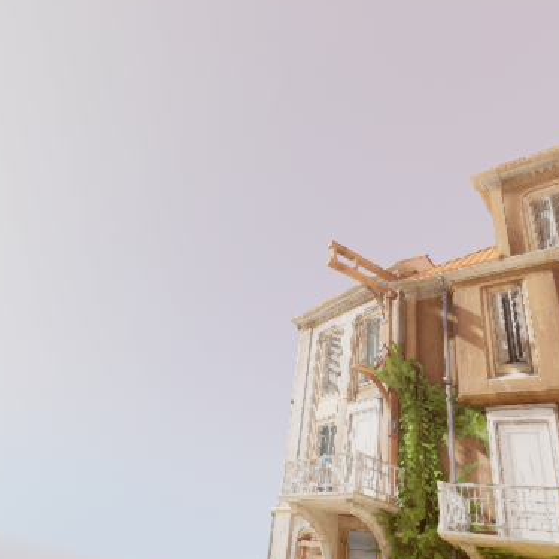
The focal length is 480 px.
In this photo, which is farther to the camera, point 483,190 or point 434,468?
point 483,190

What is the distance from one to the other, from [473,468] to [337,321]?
814 cm

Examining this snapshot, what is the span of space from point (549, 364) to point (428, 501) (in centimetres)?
499

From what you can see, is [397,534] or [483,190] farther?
[483,190]

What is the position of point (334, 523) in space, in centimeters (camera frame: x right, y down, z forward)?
(167, 800, 1562)

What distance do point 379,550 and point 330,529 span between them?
7.47 ft

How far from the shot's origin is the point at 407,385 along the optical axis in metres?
15.9

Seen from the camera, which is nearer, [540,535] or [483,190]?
[540,535]

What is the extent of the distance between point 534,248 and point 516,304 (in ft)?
7.45

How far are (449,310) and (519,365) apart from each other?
307cm

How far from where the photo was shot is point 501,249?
55.1ft

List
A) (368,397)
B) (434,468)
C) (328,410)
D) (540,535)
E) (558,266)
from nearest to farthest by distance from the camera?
1. (540,535)
2. (434,468)
3. (558,266)
4. (368,397)
5. (328,410)

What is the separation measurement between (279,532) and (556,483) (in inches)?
370

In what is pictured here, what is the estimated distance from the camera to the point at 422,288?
1784 cm

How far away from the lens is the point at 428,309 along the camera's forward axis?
1747 centimetres

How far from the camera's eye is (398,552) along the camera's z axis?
43.3ft

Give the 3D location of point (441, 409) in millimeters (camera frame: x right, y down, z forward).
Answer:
(4812, 4022, 15224)

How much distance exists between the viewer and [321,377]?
66.7ft

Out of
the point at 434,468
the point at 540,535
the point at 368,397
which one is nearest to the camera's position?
the point at 540,535

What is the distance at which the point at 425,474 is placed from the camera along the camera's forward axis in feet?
46.7

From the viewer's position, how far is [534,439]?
1346 centimetres

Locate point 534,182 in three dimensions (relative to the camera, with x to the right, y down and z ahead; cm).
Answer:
(853, -324, 1776)

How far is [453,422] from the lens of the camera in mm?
14794
